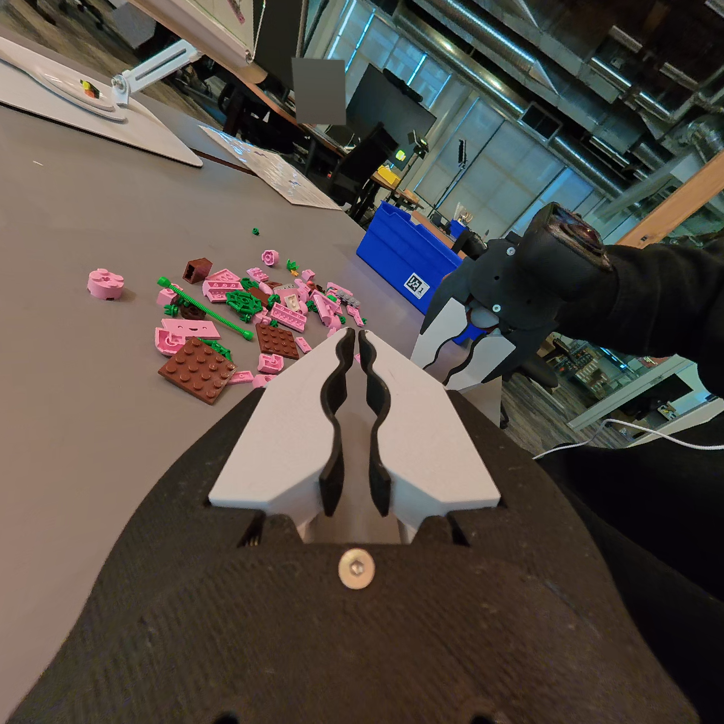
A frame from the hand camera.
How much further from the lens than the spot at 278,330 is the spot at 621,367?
approx. 14.7 feet
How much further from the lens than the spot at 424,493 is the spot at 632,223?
approx. 14.7 feet
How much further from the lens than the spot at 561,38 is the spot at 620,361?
approx. 4.7 feet
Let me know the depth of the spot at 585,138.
approx. 15.4 feet
